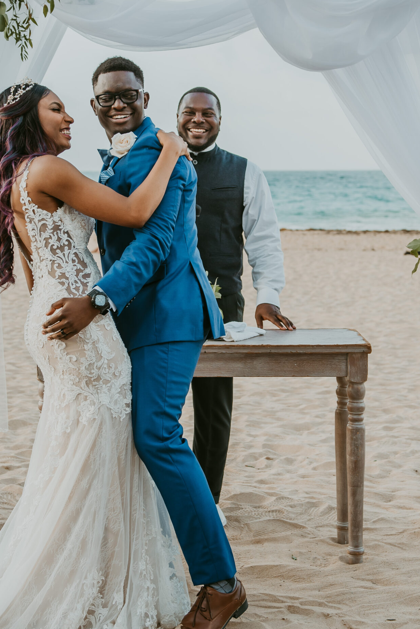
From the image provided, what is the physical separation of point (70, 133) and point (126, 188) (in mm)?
306

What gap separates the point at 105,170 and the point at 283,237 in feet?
69.0

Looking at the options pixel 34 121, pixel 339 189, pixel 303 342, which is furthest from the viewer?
pixel 339 189

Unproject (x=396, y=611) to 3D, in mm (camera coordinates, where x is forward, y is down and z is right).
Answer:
(2928, 1176, 739)

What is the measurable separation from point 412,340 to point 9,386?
16.1 ft

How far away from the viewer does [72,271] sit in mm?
2529

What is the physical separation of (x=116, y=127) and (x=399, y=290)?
10453 mm

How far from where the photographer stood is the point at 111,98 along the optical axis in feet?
8.84

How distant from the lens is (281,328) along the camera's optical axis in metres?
3.72

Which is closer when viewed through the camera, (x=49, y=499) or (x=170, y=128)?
(x=49, y=499)

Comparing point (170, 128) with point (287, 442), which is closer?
point (170, 128)

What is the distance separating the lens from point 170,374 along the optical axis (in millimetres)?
2532

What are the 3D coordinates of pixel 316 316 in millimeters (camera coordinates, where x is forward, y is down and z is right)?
(10298, 17, 1528)

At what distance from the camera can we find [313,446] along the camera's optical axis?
530 centimetres

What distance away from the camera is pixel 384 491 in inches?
173

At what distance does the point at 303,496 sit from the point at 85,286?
2.36 m

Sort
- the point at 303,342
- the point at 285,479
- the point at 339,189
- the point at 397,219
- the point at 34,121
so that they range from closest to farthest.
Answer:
the point at 34,121
the point at 303,342
the point at 285,479
the point at 397,219
the point at 339,189

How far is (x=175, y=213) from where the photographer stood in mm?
2501

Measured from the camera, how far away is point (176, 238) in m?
2.57

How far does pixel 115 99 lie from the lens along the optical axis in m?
2.69

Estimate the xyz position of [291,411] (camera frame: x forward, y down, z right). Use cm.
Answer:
(623, 83, 70)

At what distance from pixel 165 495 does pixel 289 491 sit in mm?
2049

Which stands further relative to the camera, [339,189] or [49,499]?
[339,189]
